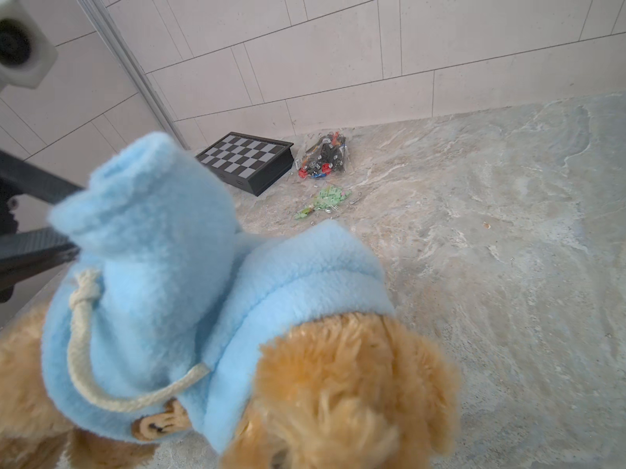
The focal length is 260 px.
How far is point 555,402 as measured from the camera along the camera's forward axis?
0.196 meters

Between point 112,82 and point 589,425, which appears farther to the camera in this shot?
point 112,82

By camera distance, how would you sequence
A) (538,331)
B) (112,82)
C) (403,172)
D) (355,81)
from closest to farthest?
1. (538,331)
2. (403,172)
3. (355,81)
4. (112,82)

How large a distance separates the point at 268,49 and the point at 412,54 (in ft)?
0.997

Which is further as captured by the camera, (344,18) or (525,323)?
(344,18)

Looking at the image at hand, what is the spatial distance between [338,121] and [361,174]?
0.236 metres

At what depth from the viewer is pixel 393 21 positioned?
0.506 meters

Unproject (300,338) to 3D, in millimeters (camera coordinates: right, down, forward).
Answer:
(-4, 29, 75)

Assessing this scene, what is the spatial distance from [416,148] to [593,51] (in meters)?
0.295

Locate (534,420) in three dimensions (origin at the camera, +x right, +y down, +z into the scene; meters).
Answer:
(0.171, 0.134, 0.192)

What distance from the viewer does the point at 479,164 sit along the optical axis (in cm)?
41.2

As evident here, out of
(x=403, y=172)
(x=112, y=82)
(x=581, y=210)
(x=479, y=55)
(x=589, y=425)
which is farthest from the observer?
(x=112, y=82)

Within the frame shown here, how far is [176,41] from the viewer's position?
66.9 centimetres

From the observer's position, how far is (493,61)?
0.491 metres

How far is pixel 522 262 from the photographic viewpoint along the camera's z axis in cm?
28.3

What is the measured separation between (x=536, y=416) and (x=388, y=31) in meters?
0.583

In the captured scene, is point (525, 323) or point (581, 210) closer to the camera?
point (525, 323)

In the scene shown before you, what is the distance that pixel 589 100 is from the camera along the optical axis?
446mm

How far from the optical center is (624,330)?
21.6 cm

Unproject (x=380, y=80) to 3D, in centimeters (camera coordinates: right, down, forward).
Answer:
(14.1, -29.7, 57.1)

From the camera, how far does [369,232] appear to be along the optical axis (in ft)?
1.239

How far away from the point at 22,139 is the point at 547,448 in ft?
3.020

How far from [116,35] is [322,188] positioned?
67.3cm
